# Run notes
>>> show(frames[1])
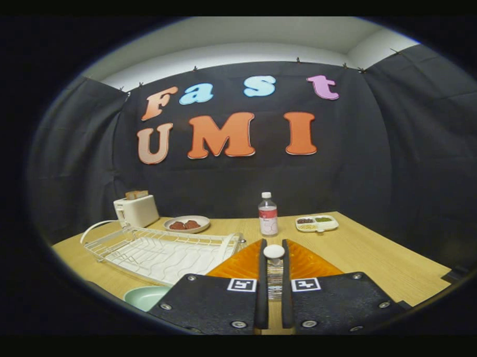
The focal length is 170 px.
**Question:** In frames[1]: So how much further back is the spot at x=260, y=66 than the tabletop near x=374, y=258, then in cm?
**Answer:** 49 centimetres

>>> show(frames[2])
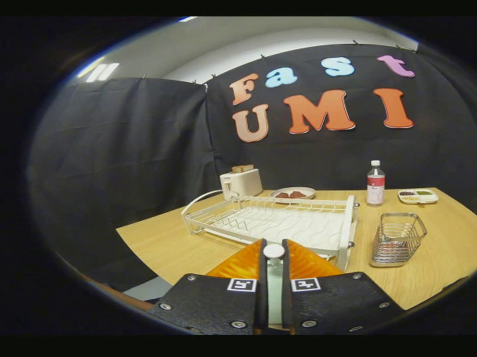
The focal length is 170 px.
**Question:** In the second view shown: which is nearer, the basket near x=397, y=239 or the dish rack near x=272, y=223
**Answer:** the basket

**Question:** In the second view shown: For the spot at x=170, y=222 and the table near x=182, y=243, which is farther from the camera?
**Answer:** the spot at x=170, y=222

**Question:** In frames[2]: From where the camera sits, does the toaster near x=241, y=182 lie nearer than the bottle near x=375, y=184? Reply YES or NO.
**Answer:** NO

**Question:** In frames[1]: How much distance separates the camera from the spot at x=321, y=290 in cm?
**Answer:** 6 centimetres

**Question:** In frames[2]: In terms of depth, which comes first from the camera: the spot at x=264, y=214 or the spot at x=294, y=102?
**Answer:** the spot at x=264, y=214

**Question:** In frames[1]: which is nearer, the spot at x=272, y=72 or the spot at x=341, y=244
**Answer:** the spot at x=341, y=244

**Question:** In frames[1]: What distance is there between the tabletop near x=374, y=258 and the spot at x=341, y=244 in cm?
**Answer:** 13 centimetres

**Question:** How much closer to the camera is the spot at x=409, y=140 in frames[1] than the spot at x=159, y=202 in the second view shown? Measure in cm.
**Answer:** 52 centimetres

